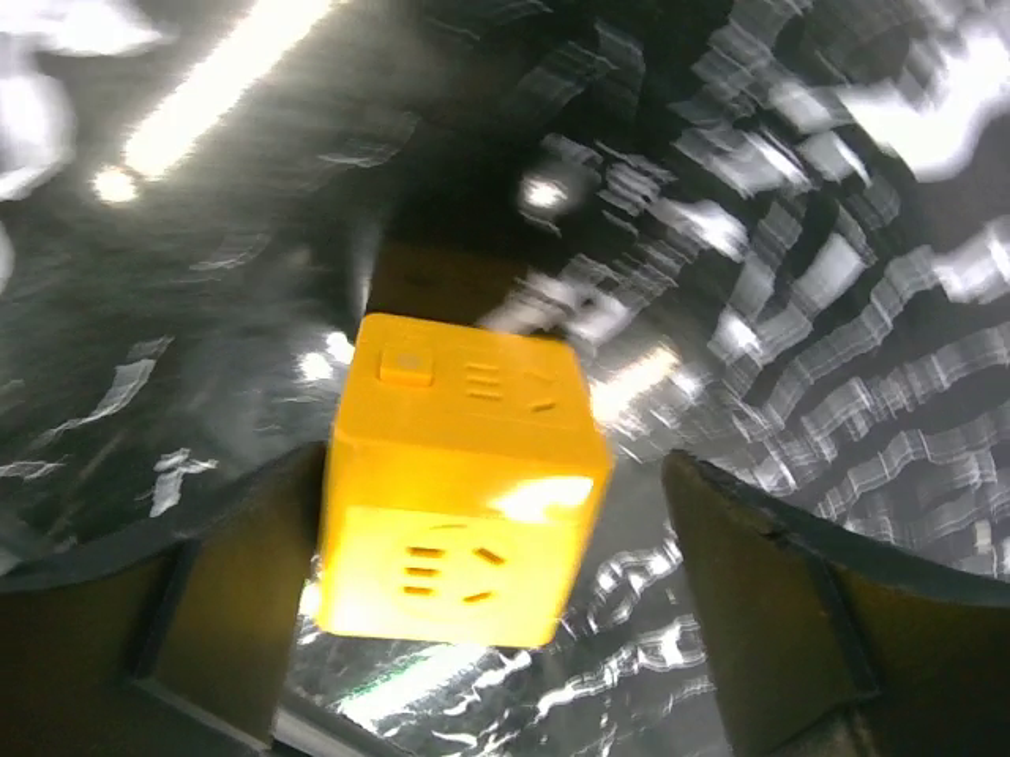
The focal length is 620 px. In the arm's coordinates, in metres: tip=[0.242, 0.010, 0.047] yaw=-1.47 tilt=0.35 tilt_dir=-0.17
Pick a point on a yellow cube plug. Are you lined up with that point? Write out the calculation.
Yellow cube plug: pixel (467, 472)
Going straight down, the gripper lands at: (499, 464)
Error right in the picture ≈ -0.008 m
Error up in the picture ≈ 0.017 m
Picture right, in the arm's axes = (cos(yaw), sin(yaw)) = (cos(-1.47), sin(-1.47)) = (0.101, -0.995)
Picture up, in the arm's axes = (-sin(yaw), cos(yaw)) = (0.995, 0.101)
Move = error right × picture right + error up × picture up = -0.008 × (0.101, -0.995) + 0.017 × (0.995, 0.101) = (0.016, 0.010) m
Target = tip + move = (0.242, 0.010) + (0.016, 0.010) = (0.258, 0.020) m
Distance to move = √(0.016² + 0.010²) = 0.019 m
Lined up (within 0.02 m)? 0.019 < 0.02, so yes
